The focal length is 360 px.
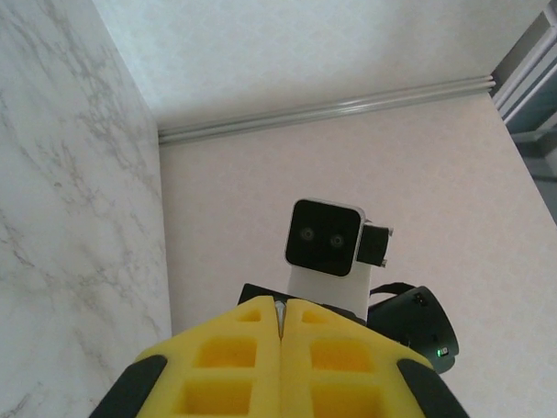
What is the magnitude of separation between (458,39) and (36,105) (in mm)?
880

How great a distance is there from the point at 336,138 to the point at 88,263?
710 mm

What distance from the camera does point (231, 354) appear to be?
72 mm

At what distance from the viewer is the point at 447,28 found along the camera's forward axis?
0.808 meters

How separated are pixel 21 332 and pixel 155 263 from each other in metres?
0.406

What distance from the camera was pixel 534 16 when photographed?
2.703 ft

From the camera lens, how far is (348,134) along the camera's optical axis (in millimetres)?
976

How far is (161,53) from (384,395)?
80.7cm

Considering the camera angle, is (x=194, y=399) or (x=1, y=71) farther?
(x=1, y=71)

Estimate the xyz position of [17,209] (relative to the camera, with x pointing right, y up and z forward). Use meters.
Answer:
(-0.239, 0.000, 0.326)

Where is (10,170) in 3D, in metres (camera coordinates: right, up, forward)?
(-0.245, 0.035, 0.325)

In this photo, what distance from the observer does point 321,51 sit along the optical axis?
804mm

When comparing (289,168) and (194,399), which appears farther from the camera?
(289,168)

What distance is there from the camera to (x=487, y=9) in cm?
77.6

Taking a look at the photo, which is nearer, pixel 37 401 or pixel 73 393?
pixel 37 401

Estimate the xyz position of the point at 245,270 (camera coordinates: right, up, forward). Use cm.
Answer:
(-7.7, -14.2, 83.6)

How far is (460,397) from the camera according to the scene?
0.740 metres

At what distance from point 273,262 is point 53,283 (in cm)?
53.3

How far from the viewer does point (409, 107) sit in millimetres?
1008

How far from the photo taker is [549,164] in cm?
321.8

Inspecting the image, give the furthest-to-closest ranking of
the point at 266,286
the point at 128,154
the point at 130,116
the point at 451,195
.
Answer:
the point at 451,195 > the point at 266,286 > the point at 130,116 > the point at 128,154

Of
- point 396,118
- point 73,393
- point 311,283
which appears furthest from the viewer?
point 396,118

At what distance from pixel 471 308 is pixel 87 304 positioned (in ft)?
2.531
